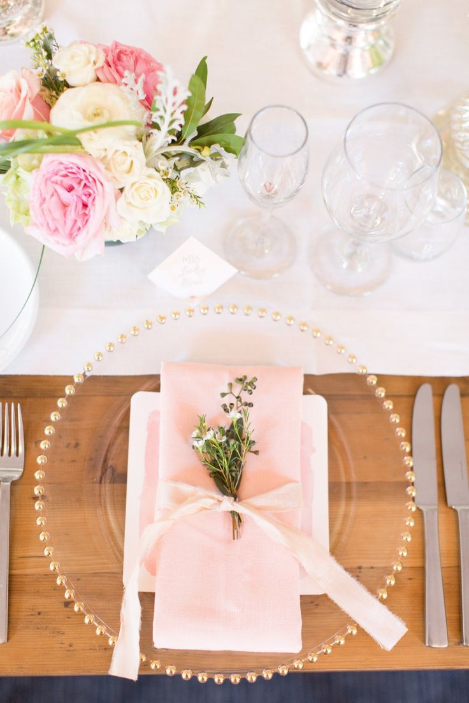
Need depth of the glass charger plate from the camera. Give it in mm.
About 731 millimetres
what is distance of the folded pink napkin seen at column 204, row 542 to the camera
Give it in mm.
About 694 millimetres
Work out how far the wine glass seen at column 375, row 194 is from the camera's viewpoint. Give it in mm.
About 697 millimetres
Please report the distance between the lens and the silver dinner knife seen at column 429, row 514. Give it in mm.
About 739 millimetres
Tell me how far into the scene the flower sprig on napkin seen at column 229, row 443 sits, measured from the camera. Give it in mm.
About 703 millimetres
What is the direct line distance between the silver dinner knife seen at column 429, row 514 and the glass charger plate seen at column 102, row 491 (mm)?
About 285 millimetres
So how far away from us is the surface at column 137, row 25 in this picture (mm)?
About 830 millimetres
